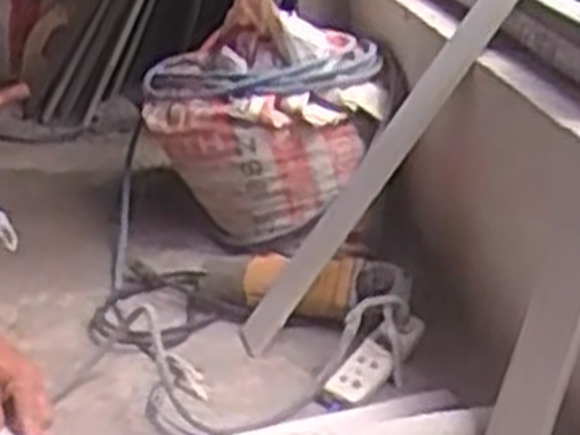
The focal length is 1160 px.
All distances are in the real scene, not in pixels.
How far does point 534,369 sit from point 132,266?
512mm

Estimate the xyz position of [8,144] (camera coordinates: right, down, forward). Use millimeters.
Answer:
(-436, -114, 1806)

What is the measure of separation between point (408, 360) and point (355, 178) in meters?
0.227

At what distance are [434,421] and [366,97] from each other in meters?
0.425

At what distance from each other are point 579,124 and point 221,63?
513 millimetres

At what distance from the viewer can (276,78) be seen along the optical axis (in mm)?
1298

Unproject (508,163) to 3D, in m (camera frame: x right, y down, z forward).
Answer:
(0.204, -0.050, 1.081)

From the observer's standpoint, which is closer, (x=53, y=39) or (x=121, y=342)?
(x=121, y=342)

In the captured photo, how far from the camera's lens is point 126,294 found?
53.95 inches

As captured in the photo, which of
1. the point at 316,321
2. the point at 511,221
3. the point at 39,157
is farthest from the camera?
the point at 39,157

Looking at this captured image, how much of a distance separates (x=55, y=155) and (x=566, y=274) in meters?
1.002

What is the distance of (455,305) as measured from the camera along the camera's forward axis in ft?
3.938

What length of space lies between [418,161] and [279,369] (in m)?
0.267

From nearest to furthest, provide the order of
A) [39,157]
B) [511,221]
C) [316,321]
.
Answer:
[511,221]
[316,321]
[39,157]

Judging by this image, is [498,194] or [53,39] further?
[53,39]

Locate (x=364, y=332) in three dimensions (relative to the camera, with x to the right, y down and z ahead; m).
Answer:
(0.077, 0.119, 1.197)

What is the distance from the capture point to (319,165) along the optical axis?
4.338 ft

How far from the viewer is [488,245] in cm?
115.1

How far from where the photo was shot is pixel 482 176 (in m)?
1.140

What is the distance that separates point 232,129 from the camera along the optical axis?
1.308 m

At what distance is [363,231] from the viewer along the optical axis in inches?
52.19

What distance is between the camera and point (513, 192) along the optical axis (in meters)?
1.092
